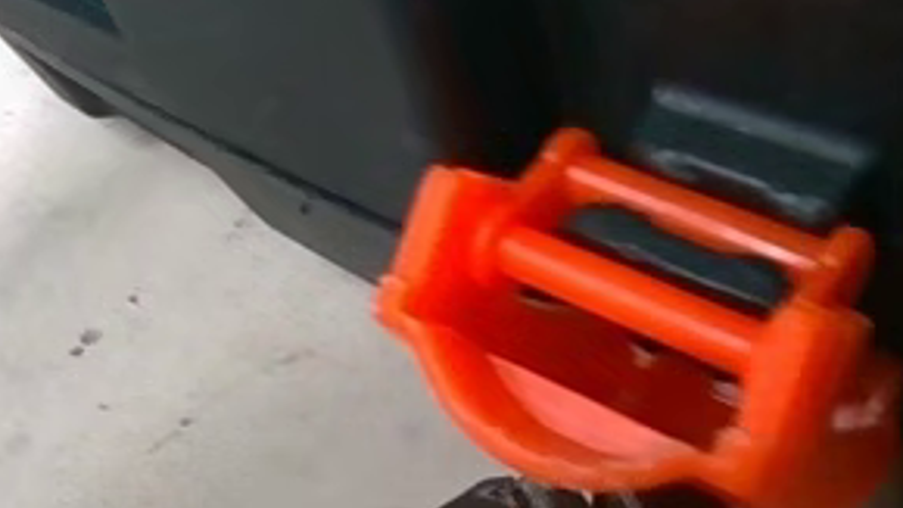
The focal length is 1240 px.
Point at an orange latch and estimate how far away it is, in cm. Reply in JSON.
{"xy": [655, 335], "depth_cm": 6.9}
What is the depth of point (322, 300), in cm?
12.6
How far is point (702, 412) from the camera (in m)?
0.072
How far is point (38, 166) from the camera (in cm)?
14.8
